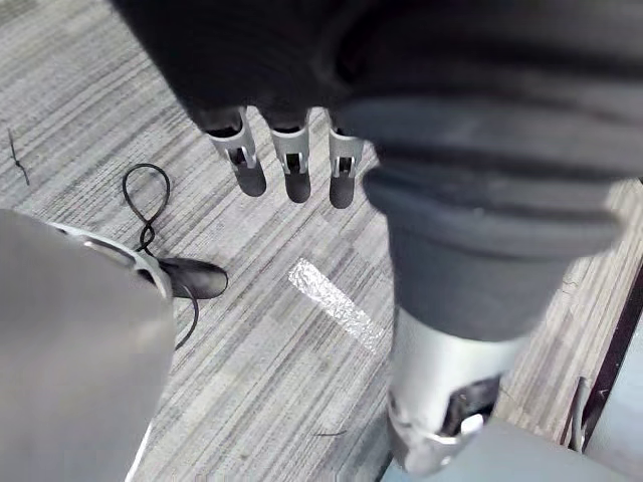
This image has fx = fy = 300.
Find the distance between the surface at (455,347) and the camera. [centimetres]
The camera is 7.4 centimetres from the surface at (455,347).
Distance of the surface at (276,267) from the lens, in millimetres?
Looks like 606 millimetres.
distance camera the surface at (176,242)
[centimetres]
The depth is 54.5 centimetres.
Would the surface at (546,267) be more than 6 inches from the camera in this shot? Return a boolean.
false
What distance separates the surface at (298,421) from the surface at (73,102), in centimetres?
It's about 68.8 centimetres.
